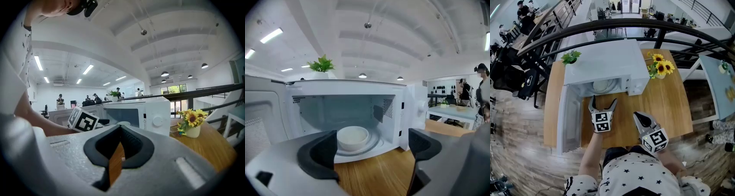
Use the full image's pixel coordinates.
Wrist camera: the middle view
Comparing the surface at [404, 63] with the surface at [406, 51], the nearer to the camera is the surface at [406, 51].
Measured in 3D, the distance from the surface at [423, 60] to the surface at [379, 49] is 350cm.
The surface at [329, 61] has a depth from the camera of 20cm.
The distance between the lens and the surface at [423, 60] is 352cm.
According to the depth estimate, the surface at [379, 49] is 323cm from the camera.
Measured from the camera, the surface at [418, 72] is 426cm away.
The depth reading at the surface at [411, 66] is 462cm.
